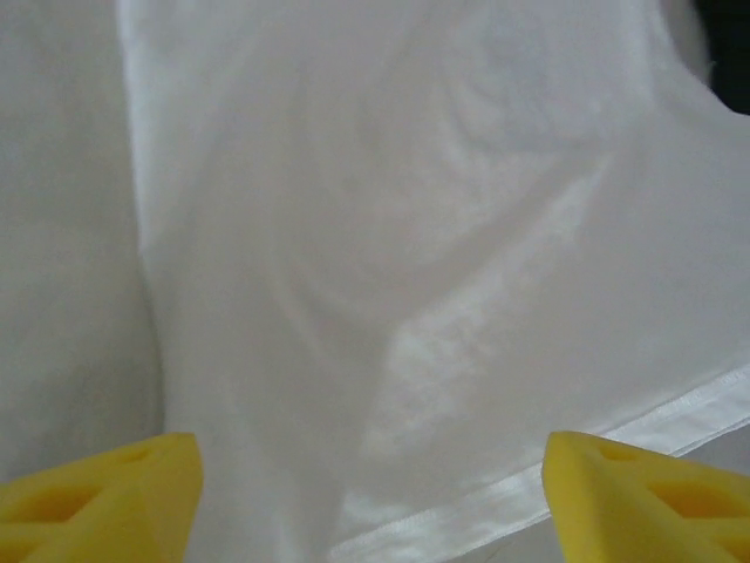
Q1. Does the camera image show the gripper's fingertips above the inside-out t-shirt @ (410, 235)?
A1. No

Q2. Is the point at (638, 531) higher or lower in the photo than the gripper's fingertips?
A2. Lower

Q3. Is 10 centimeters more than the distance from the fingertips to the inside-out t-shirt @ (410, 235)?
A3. No

